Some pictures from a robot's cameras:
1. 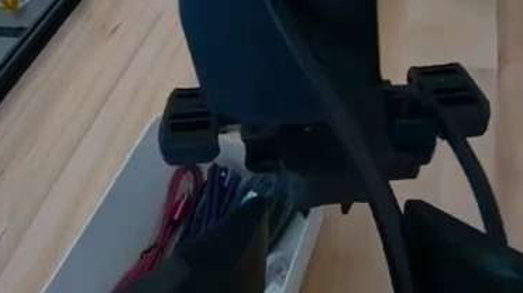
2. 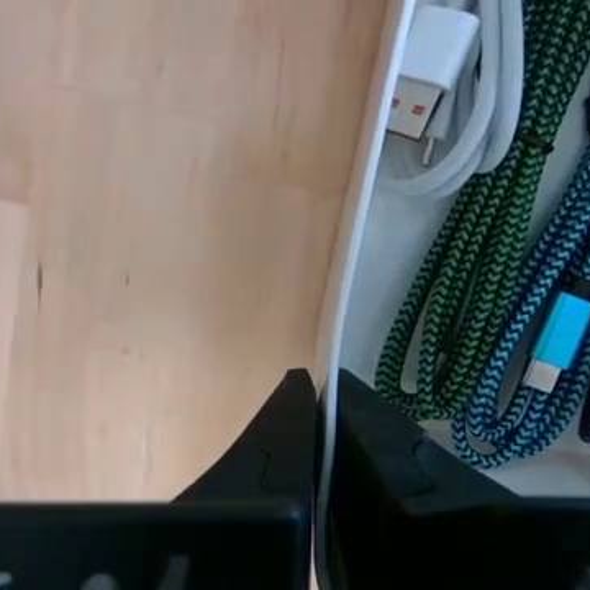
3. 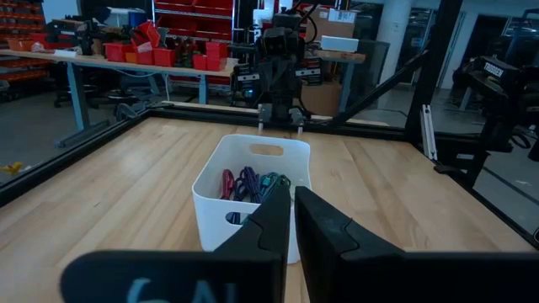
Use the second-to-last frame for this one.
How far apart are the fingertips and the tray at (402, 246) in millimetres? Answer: 49
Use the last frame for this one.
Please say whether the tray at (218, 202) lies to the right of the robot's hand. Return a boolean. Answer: False
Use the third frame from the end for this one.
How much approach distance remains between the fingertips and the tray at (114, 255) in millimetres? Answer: 179
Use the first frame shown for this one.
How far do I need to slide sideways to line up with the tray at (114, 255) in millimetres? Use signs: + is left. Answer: 142
